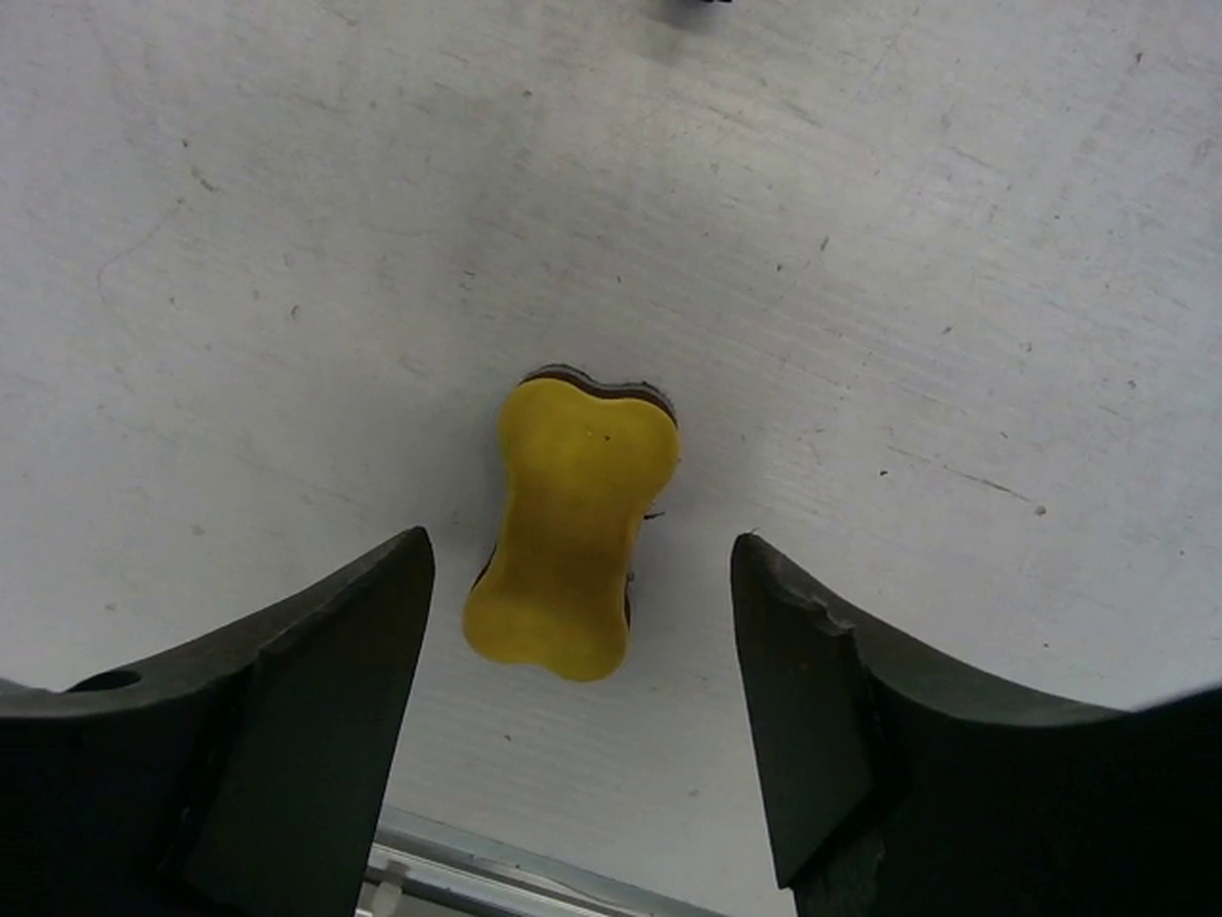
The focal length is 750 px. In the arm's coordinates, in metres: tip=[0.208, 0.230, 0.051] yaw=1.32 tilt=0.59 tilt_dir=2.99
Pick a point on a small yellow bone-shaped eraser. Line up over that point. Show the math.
Small yellow bone-shaped eraser: pixel (587, 447)
Going straight down, the gripper lands at: (589, 516)
Error right in the image: about 0.000 m
Error up in the image: about 0.016 m
Image right, in the arm's axes = (cos(yaw), sin(yaw)) = (cos(1.32), sin(1.32)) = (0.248, 0.969)
Image up, in the arm's axes = (-sin(yaw), cos(yaw)) = (-0.969, 0.248)
Move = error right * image right + error up * image up = 0.000 * (0.248, 0.969) + 0.016 * (-0.969, 0.248) = (-0.016, 0.004) m
Goal = tip + move = (0.208, 0.230) + (-0.016, 0.004) = (0.192, 0.234) m
Length of the move = sqrt((-0.016)^2 + 0.004^2) = 0.016 m
Lined up before moving (within 0.02 m)? 0.016 < 0.02, so yes
